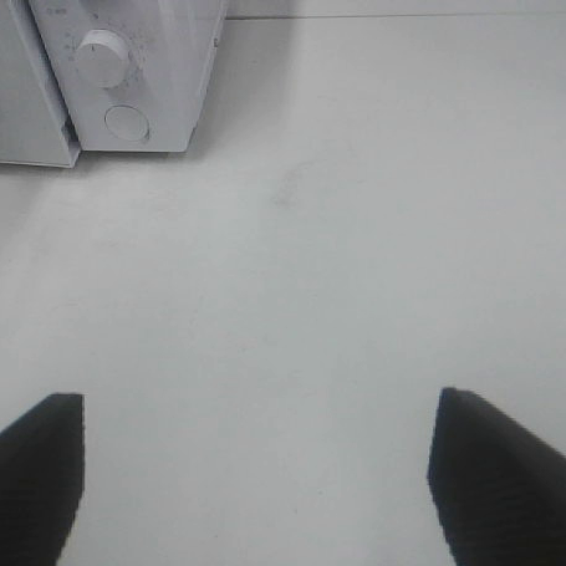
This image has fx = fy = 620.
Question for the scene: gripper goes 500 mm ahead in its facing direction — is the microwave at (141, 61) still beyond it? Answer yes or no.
no
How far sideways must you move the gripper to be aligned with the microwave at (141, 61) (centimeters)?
left by 7.8 cm
